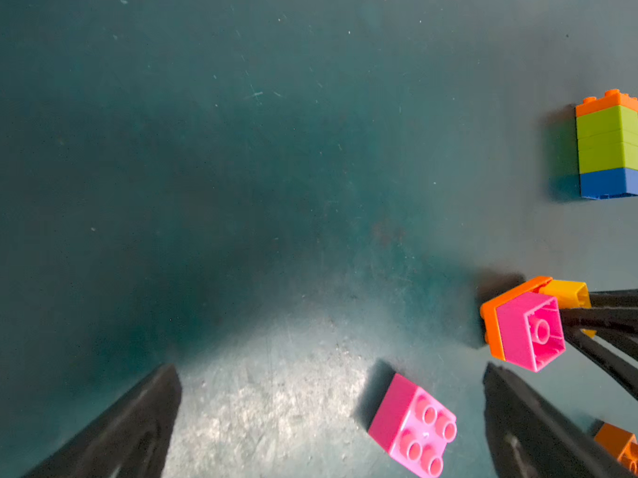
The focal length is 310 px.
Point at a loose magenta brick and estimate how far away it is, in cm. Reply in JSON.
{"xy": [412, 426], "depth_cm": 14.8}
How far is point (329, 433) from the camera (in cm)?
14.8
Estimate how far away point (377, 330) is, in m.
0.164
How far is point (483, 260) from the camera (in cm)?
20.3
